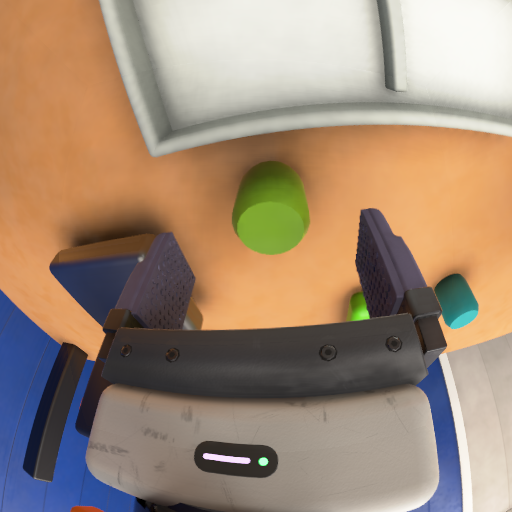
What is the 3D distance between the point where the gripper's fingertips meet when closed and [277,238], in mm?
9

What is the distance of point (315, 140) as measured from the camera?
142mm

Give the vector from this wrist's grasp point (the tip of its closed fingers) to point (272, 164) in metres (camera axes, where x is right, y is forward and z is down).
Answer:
(0.004, 0.014, -0.051)

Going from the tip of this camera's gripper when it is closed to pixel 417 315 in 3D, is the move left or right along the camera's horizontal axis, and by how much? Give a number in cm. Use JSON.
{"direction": "right", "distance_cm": 4.3}

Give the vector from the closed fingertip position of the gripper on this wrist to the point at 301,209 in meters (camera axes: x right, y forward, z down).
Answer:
(0.017, -0.005, -0.020)

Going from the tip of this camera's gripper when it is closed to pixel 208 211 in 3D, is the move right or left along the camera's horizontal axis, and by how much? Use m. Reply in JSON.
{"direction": "left", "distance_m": 0.042}

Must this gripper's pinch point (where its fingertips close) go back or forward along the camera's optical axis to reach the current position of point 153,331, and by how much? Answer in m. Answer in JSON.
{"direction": "back", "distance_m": 0.058}

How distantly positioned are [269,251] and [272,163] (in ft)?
0.178

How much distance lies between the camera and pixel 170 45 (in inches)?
3.56

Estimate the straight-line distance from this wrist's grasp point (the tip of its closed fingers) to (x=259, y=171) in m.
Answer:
0.046

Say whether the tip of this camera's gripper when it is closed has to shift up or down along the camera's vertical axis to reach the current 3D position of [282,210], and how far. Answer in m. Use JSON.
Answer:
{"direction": "up", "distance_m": 0.018}

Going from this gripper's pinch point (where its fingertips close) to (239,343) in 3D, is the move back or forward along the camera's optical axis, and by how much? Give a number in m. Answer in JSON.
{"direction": "back", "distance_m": 0.066}

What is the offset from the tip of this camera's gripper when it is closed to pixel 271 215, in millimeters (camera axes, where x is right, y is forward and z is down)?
(2, -5, -16)

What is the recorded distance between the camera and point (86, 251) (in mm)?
181

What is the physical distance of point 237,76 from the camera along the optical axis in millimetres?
104

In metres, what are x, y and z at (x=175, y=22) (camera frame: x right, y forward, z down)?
(-0.040, 0.082, -0.116)

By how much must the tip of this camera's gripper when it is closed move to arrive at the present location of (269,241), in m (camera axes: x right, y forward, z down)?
(0.001, 0.007, -0.004)

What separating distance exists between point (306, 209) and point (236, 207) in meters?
0.037

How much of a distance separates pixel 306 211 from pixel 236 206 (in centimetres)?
3.7

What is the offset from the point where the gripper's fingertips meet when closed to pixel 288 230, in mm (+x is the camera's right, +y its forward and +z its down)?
(11, 1, -9)
